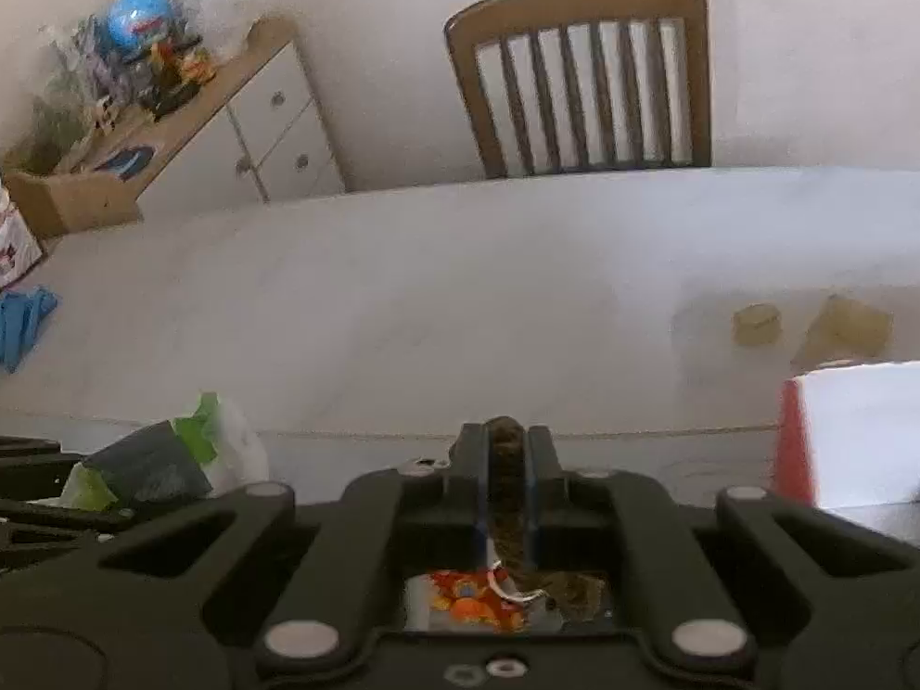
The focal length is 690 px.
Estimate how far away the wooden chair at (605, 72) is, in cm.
120.9
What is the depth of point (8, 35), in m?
0.897
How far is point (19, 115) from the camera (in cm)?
86.6
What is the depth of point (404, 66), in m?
1.300
